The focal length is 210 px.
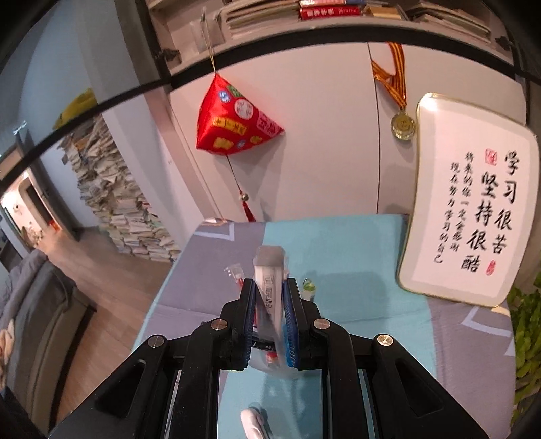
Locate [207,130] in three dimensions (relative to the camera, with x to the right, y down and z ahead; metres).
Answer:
(-0.115, -0.187, 0.345)

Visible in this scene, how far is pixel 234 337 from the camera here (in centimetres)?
7.3

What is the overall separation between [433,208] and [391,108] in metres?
0.313

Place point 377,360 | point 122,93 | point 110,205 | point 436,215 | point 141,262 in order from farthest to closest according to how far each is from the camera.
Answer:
1. point 141,262
2. point 110,205
3. point 122,93
4. point 436,215
5. point 377,360

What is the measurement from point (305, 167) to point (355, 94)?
0.233m

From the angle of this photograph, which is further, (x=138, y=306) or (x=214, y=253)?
(x=138, y=306)

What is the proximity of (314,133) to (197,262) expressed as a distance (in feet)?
1.264

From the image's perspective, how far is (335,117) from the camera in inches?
16.01

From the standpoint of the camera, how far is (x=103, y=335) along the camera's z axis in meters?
0.871

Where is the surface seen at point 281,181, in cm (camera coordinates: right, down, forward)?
(3.5, -13.7, 57.5)

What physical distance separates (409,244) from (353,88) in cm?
35.2

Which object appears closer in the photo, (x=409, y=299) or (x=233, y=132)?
(x=409, y=299)

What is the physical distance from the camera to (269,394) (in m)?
0.182

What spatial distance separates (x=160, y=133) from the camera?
47.0 centimetres

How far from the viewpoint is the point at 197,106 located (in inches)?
17.90

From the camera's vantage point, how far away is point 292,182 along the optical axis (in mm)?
567

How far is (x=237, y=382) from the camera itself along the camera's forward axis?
20.0cm

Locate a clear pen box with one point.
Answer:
(269, 280)
